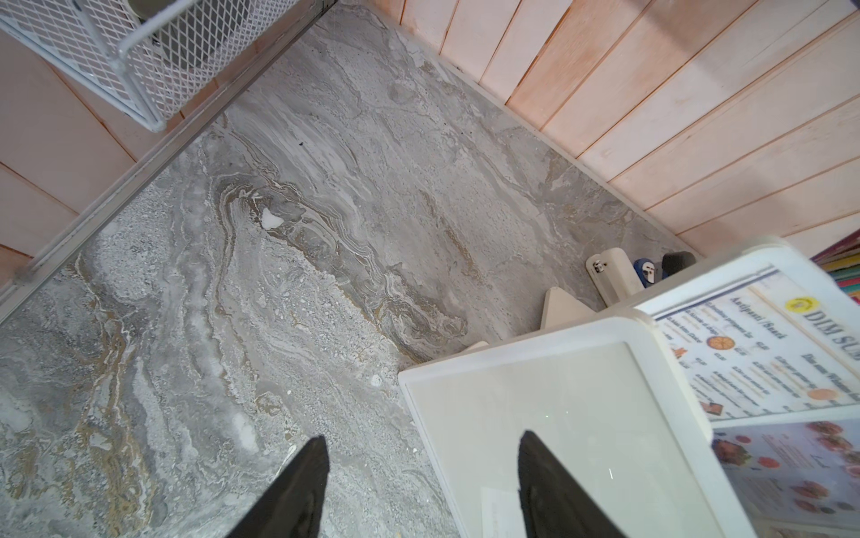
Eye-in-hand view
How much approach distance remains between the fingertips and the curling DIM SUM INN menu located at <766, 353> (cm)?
About 9.9 cm
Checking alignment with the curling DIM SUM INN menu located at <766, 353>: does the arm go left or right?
Right
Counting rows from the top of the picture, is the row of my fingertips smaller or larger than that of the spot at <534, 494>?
Smaller
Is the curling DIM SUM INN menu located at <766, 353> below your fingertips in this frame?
No
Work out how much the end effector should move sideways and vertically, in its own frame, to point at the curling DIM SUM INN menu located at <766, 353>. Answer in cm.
23.7 cm right / 5.0 cm down
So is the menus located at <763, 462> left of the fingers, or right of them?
Right
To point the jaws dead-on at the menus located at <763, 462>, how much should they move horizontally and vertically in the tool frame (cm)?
34.0 cm right / 20.2 cm down
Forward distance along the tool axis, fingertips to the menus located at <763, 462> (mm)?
About 126 mm
